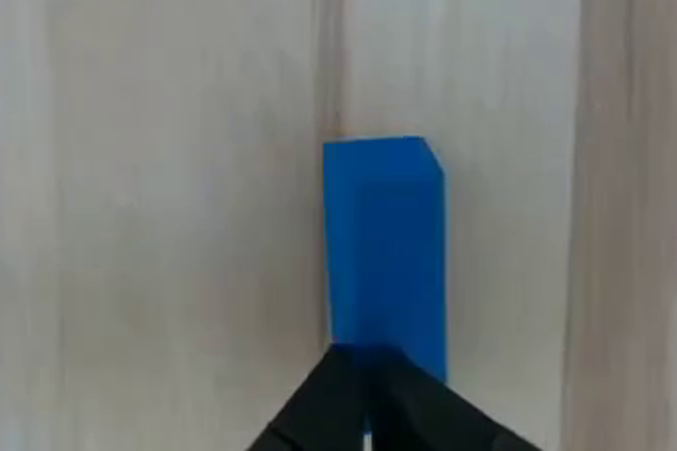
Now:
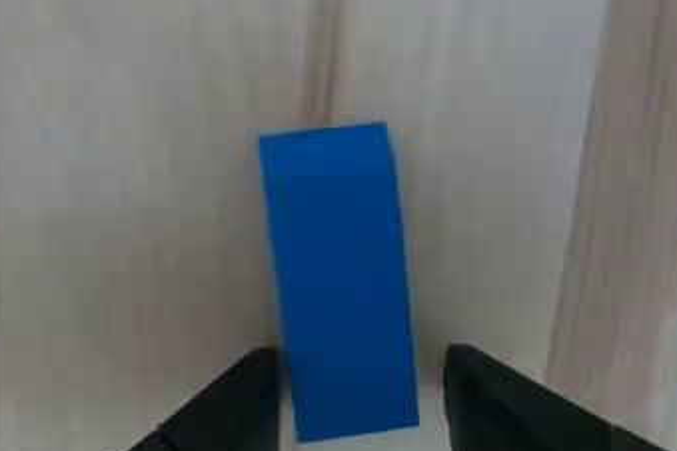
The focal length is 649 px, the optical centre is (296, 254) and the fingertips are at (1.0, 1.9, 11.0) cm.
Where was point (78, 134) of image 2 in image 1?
[126, 180]
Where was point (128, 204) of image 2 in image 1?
[175, 235]
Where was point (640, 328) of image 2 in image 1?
[650, 309]
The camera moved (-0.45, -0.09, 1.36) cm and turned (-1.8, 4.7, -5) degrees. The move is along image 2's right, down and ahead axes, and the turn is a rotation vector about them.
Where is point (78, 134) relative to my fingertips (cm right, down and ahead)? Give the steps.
In image 1: (126, 180)
Lens distortion: small
Corrected for the turn = (126, 180) rotated by (1.8, -4.7, 5) degrees = (75, 140)
Parallax in y = 140 - 134 = 6 px, too small to triangulate
Depth ≈ 9.5 cm
Right of the camera = (x - centre x) * depth / focal length = (78 - 296) * 9.5 / 649 = -3.2 cm
Down from the camera = (y - centre y) * depth / focal length = (134 - 254) * 9.5 / 649 = -1.8 cm
Offset = (right, down, depth) - fingertips = (-3.2, -1.8, 9.5) - (1.0, 1.9, 11.0) = (-4.2, -3.7, -1.5) cm
Between the fingers? no
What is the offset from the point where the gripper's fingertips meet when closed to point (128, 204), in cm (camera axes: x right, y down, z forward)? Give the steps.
In image 1: (175, 235)
Lens distortion: small
Corrected for the turn = (175, 235) rotated by (1.8, -4.7, 5) degrees = (122, 201)
Parallax in x = 122 - 128 = -6 px, too small to triangulate
Depth ≈ 9.8 cm
Right of the camera = (x - centre x) * depth / focal length = (128 - 296) * 9.8 / 649 = -2.5 cm
Down from the camera = (y - centre y) * depth / focal length = (204 - 254) * 9.8 / 649 = -0.8 cm
Offset = (right, down, depth) - fingertips = (-2.5, -0.8, 9.8) - (1.0, 1.9, 11.0) = (-3.5, -2.7, -1.2) cm
Between the fingers? no
